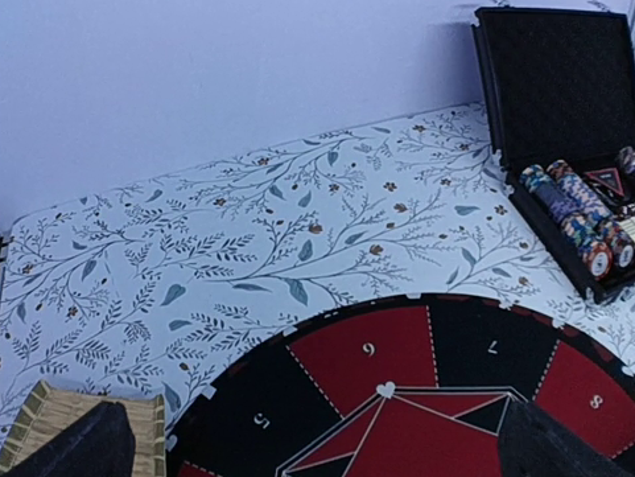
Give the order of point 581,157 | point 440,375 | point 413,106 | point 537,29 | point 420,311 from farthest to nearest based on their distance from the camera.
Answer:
point 413,106
point 581,157
point 537,29
point 420,311
point 440,375

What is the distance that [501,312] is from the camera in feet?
1.37

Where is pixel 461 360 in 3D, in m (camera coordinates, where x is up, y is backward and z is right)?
(-0.112, -0.388, 0.131)

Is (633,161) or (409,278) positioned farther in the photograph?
(633,161)

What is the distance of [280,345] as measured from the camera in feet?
1.33

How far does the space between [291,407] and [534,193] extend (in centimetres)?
36.7

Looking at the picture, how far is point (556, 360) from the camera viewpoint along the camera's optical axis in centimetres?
37.7

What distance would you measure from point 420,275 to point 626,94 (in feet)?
1.49

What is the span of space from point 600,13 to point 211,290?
65.2 centimetres

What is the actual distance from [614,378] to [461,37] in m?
0.51

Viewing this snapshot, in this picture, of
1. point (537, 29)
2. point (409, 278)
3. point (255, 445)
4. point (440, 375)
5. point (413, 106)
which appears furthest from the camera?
point (413, 106)

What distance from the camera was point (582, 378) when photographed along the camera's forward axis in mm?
361

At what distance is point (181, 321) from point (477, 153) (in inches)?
17.55

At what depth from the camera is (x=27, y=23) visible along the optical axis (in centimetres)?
38.1

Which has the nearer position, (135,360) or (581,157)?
(135,360)

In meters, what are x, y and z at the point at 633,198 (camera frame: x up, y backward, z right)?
(0.045, -0.501, 0.424)

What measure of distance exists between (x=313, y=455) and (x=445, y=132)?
19.11 inches

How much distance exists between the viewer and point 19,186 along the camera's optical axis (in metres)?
0.51

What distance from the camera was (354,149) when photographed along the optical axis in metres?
0.61

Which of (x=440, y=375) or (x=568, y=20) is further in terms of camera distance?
(x=568, y=20)

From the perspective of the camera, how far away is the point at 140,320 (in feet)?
1.40

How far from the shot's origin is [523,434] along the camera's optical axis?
0.280 ft

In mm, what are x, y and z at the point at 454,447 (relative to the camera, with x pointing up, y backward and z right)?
(-172, -332, 112)
